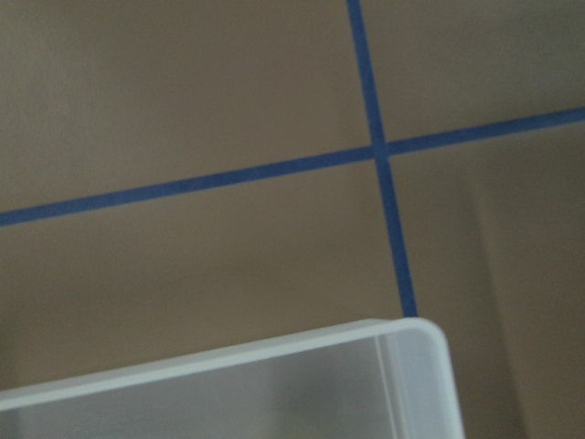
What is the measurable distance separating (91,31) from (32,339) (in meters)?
0.228

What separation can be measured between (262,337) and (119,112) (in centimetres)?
19.3

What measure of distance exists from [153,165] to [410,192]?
0.185 m

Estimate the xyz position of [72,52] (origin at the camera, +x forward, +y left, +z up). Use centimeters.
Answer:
(31.8, 16.5, 12.7)

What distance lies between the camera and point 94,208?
304 mm

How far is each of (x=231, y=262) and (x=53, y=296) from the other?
0.417 feet

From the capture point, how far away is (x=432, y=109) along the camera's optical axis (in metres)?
0.306

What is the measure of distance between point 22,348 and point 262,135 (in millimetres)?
224

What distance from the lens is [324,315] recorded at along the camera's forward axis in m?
0.291

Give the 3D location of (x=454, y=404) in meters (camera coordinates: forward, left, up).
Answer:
(0.187, -0.071, -0.080)

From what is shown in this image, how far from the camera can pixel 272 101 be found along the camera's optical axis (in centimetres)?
31.0

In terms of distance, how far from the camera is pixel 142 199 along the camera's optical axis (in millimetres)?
304

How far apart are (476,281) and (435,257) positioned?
0.032 meters

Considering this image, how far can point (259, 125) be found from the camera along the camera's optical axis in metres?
0.308

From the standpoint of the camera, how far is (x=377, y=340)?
287 mm

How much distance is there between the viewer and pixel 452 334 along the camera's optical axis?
0.944 ft

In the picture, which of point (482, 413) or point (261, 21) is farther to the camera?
point (261, 21)

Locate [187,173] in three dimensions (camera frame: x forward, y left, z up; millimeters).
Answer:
(305, 75, 35)

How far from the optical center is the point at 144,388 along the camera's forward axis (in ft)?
0.943

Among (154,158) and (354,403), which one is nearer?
(354,403)
